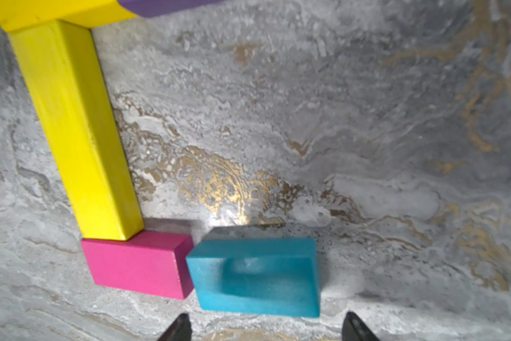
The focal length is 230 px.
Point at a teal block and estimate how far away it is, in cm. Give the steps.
Pixel: (256, 276)
Opposite edges: (191, 277), (319, 277)
Size in the image = 319 - 191 = 128 px
Actual size ~ 5.8 cm
Distance from the camera = focal length * actual size / size in the image = 230 * 5.8 / 128 = 10.4 cm
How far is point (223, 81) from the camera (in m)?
0.09
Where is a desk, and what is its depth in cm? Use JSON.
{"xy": [412, 173], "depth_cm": 8.6}
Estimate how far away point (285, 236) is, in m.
0.11
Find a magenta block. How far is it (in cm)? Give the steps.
Pixel: (135, 263)
Opposite edges: (134, 291), (141, 231)
Size in the image = sqrt((141 - 134)**2 + (291 - 231)**2) = 60 px
Actual size ~ 3.1 cm
Distance from the camera = focal length * actual size / size in the image = 230 * 3.1 / 60 = 11.9 cm
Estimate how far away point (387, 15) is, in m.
0.07
